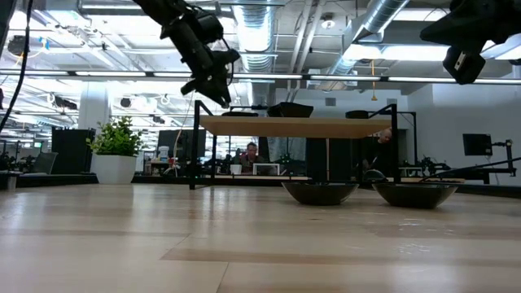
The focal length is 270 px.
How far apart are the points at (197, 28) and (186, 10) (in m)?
0.048
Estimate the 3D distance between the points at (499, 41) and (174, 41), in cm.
58.8
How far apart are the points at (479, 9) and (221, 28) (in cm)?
52.0
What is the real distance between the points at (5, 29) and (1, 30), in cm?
0.6
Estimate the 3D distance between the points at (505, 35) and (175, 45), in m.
0.592
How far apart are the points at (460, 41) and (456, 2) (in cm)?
10.1
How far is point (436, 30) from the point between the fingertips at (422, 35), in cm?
1.8
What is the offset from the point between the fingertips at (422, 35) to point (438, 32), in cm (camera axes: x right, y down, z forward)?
1.4, 0.2, -1.3
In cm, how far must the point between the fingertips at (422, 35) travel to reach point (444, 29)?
2.7
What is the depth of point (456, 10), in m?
0.357
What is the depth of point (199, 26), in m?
0.634
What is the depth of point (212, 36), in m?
0.662
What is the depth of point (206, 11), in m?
0.665
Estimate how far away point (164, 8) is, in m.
0.570
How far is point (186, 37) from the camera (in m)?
0.604
